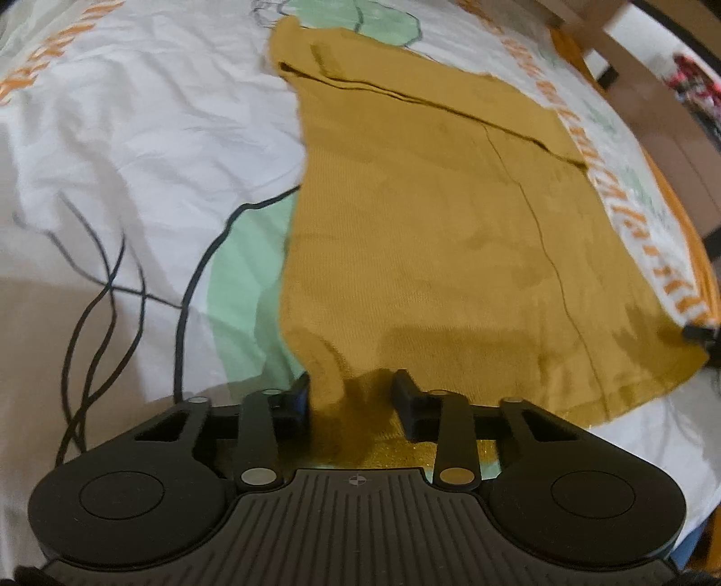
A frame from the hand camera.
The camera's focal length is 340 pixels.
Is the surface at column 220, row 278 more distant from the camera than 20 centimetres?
No.
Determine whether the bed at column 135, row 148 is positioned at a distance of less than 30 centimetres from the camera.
Yes.
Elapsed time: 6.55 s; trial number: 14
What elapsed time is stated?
6.55 s
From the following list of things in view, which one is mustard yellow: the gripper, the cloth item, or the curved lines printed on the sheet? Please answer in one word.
Cloth
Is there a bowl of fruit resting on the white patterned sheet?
No, there is no bowl of fruit on the sheet.
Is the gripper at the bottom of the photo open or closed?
The gripper is open.
